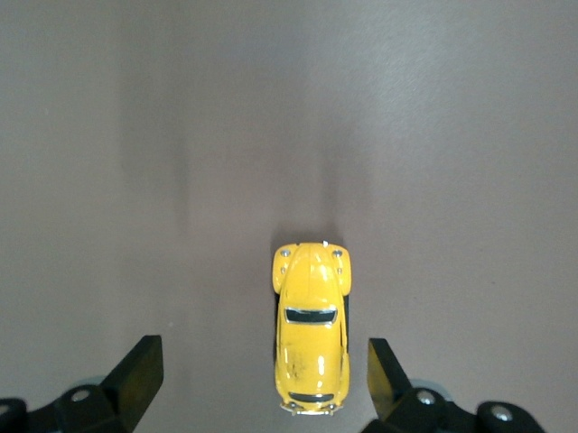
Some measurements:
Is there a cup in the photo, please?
No, there is no cup in view.
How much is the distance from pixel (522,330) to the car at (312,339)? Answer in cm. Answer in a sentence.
A straight line from pixel (522,330) to the car at (312,339) would be 13.8 cm long.
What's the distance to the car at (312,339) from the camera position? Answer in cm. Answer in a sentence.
The car at (312,339) appears at a camera distance of 19.3 cm.
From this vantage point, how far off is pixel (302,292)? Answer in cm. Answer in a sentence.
The depth of pixel (302,292) is 19.9 cm.
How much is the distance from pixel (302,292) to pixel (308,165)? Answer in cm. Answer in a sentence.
distance from pixel (302,292) to pixel (308,165) is roughly 7.9 cm
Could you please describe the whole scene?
A yellow toy car sits on a plain grey surface, seen from above. Two dark gripper fingers reach in from the lower left and lower right corners, on either side of the car. The rest of the surface is empty, with some soft shadows and reflections.
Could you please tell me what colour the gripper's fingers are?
Mostly black.
